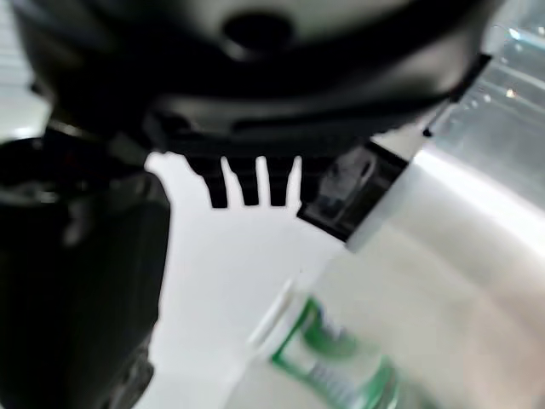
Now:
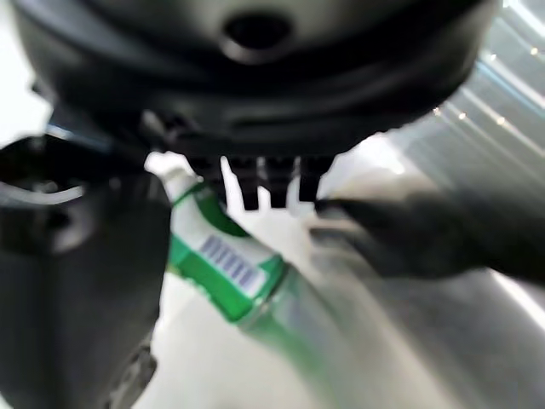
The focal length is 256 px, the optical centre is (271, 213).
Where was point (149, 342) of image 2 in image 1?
on the gripper
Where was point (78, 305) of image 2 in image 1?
on the gripper
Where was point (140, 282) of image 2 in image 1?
on the gripper
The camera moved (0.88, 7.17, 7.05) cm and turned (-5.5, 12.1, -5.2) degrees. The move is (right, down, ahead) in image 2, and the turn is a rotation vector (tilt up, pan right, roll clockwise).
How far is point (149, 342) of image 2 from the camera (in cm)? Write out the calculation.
Same point in image 1: it moves with the camera, so can't triangulate
Depth by eye ~ 7.6 cm
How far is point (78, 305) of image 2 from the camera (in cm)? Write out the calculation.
Same point in image 1: it moves with the camera, so can't triangulate
Depth by eye ~ 4.9 cm
